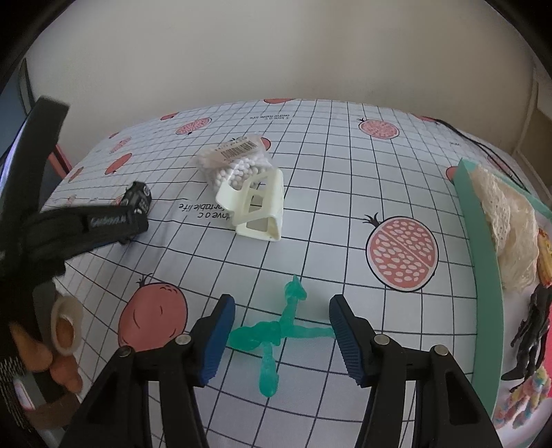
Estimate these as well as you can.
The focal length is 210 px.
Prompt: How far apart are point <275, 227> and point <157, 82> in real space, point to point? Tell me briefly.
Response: That's roughly 25 inches.

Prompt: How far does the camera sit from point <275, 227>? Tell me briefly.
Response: Close to 6 inches.

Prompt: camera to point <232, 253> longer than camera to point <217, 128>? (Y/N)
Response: N

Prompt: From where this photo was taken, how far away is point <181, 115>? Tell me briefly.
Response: I'd estimate 16 inches.

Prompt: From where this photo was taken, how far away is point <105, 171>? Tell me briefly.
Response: Maybe 12 inches.

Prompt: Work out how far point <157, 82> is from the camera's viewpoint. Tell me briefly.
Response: Somewhere near 16 inches.

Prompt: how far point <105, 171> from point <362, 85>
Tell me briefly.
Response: ~23 inches

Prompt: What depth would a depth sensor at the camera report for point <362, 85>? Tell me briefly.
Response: Roughly 14 inches.

